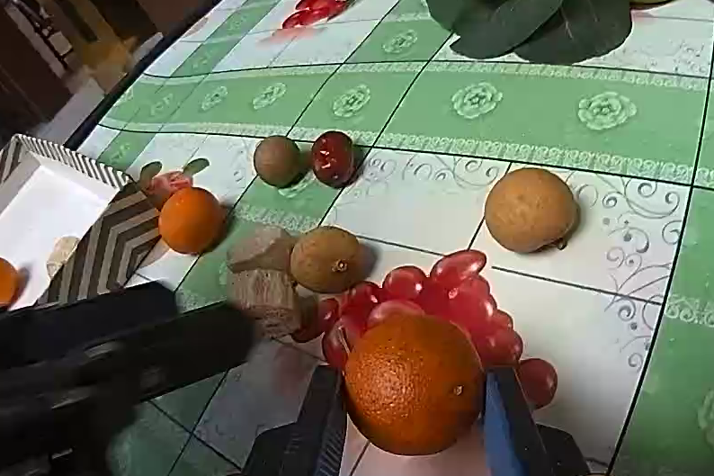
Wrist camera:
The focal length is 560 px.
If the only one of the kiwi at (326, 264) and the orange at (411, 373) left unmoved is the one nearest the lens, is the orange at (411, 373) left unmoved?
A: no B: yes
B
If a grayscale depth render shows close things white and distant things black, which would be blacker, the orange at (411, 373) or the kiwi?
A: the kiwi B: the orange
A
